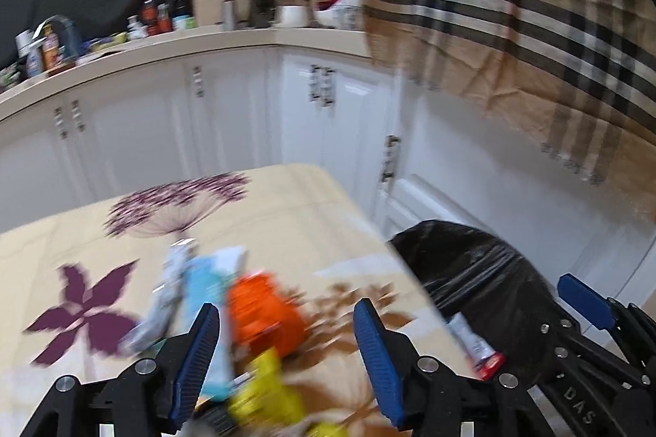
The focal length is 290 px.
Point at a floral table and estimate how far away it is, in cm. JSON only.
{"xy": [44, 260], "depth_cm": 24.1}
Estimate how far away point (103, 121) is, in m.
0.800
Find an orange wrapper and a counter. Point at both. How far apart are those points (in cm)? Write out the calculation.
Orange wrapper: pixel (262, 316), depth ~ 15.9 cm
Counter: pixel (109, 57), depth ~ 66.1 cm
Difference across the image ~ 81.3 cm
Depth difference = 66.1 - 15.9 = 50.2 cm
Distance = sqrt(difference across the image**2 + depth difference**2) = sqrt(81.3**2 + 50.2**2) = 95.5 cm
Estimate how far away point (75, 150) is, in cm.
80.0
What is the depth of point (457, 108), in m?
0.423
